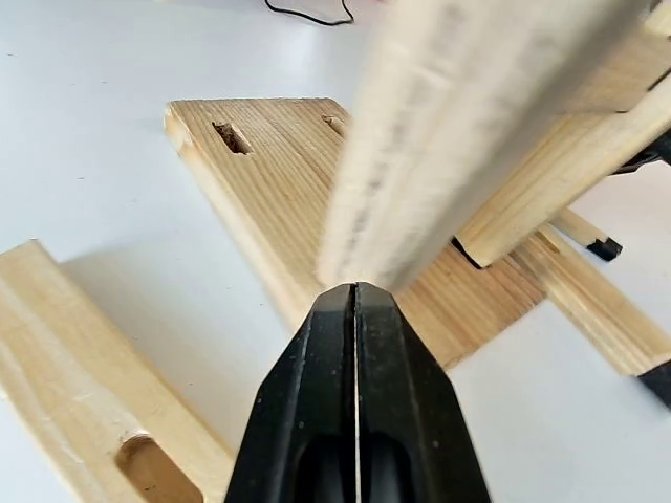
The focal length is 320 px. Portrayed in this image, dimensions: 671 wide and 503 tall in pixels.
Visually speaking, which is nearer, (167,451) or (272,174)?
(167,451)

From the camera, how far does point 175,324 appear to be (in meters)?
0.139

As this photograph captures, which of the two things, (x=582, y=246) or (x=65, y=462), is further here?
(x=582, y=246)

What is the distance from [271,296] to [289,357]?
0.316 feet

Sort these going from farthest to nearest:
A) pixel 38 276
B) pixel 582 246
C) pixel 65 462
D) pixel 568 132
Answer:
pixel 582 246
pixel 568 132
pixel 38 276
pixel 65 462

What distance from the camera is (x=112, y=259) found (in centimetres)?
15.2

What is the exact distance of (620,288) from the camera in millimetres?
246

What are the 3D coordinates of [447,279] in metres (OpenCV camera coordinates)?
(0.059, 0.004, 0.187)

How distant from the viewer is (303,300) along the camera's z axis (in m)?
0.142

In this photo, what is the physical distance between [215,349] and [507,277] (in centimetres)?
17.8

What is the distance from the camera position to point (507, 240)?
19.0 centimetres

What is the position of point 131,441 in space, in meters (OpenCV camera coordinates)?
(-0.064, 0.050, 0.094)

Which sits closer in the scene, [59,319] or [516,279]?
[59,319]

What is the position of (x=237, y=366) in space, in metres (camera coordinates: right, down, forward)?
(-0.046, 0.040, 0.134)

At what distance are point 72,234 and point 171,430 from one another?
0.388 ft

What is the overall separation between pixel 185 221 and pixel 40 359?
0.096 meters

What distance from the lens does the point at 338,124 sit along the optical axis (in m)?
0.250

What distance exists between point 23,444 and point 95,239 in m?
0.093

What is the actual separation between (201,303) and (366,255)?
0.083 meters

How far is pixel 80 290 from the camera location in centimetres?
11.8

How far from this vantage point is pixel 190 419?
10.1 centimetres

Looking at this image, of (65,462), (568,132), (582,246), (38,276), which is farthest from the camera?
(582,246)

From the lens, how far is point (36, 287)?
11.5cm
